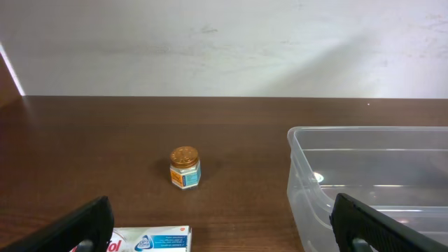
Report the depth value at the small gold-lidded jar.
32.4 cm
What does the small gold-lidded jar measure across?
4.3 cm
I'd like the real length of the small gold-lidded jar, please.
6.1 cm
